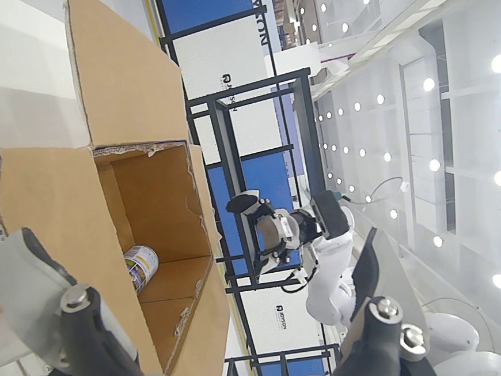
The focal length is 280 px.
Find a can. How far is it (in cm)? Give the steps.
Location: (141, 261)
Edge pixels: (136, 245), (149, 281)
Span in pixels = √((149 - 136)² + (281 - 245)²) = 38 px
True span ≈ 6.6 cm
Depth = focal length × true span / span in pixels = 280 × 6.6 / 38 = 48.6 cm
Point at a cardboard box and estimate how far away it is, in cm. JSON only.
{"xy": [136, 185], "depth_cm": 52.6}
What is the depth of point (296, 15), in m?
5.472
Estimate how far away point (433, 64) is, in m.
4.160
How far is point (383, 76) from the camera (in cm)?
507.0
